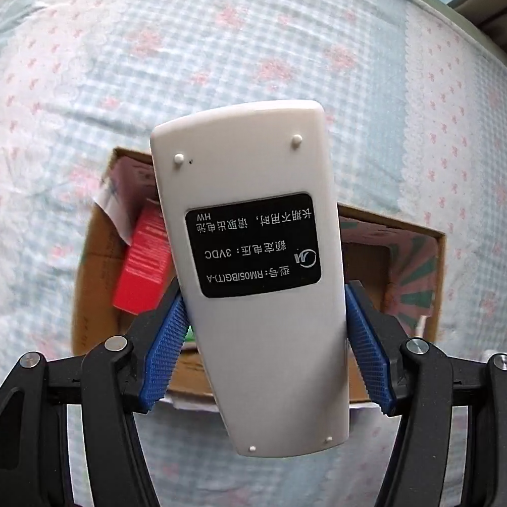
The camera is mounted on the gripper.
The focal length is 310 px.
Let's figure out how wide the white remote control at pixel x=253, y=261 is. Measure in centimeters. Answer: approximately 5.3 cm
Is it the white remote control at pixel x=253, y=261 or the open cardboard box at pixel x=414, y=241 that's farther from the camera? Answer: the open cardboard box
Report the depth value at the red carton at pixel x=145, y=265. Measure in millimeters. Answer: approximately 248 mm
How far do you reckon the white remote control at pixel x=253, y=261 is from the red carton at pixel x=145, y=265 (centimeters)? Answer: approximately 18.8 cm
